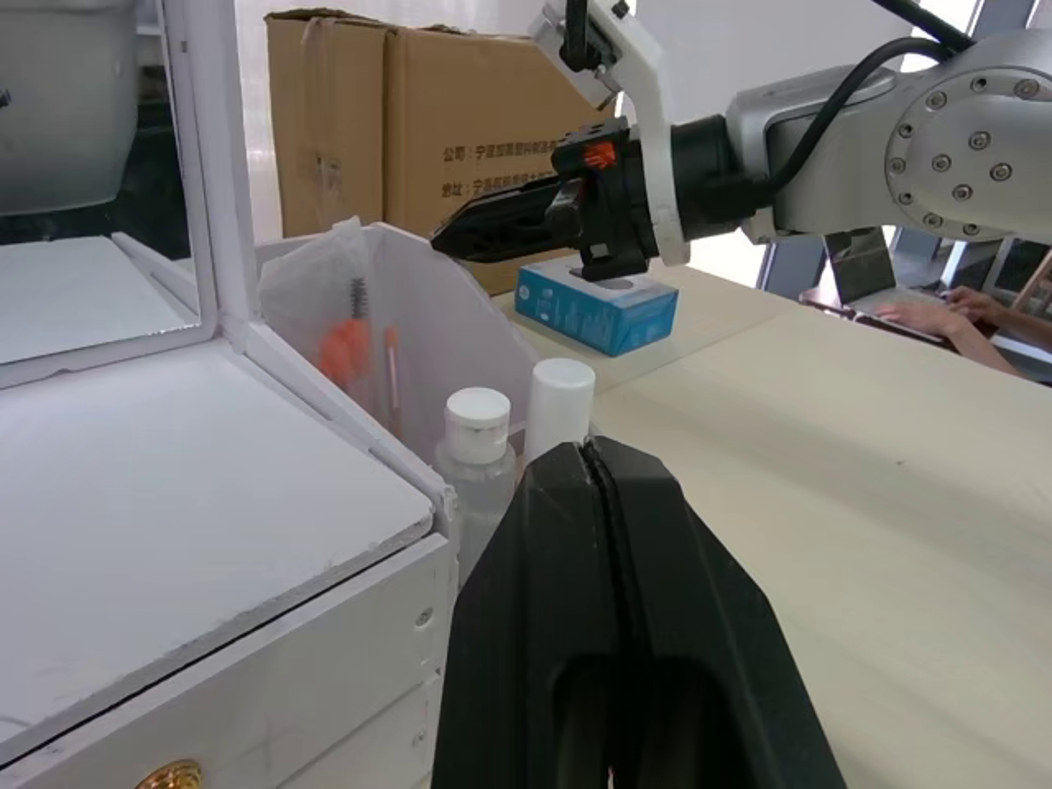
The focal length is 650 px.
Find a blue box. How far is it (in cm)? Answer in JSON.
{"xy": [615, 316], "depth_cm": 52.9}
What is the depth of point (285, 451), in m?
0.19
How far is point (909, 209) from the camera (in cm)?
23.1
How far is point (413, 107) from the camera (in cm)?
48.2
